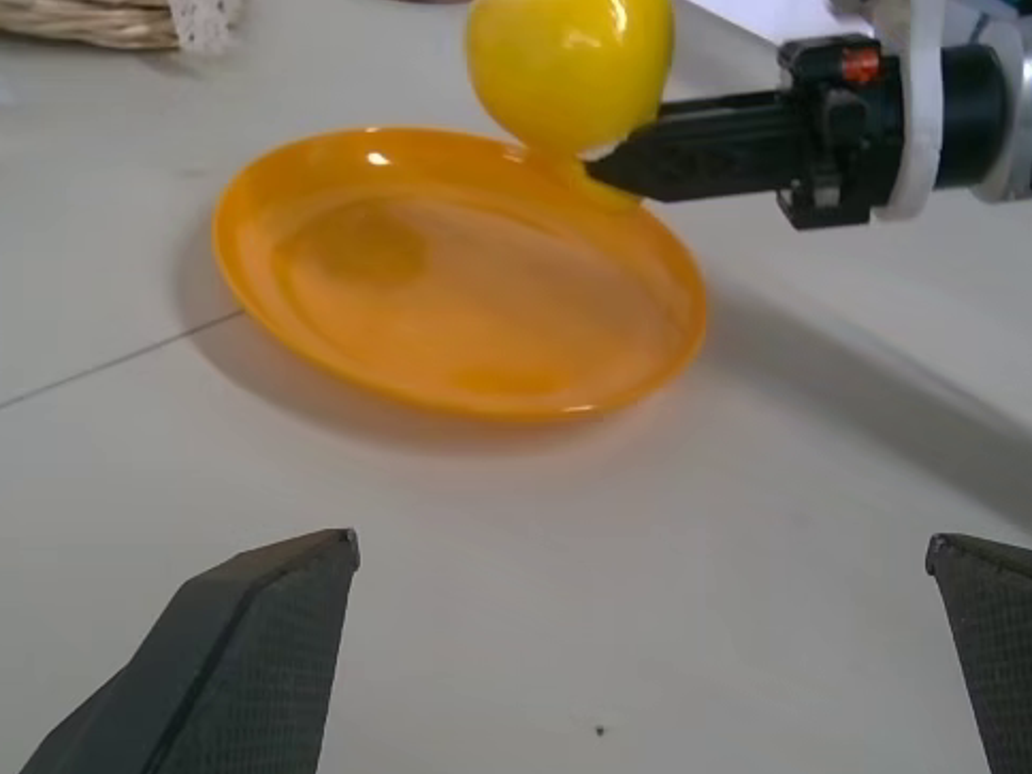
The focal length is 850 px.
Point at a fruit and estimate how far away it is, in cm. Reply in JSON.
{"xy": [570, 54], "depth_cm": 24.6}
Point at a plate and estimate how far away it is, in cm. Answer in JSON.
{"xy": [418, 297], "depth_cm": 33.4}
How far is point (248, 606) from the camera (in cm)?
7.3
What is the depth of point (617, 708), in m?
0.232
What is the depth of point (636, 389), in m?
0.304
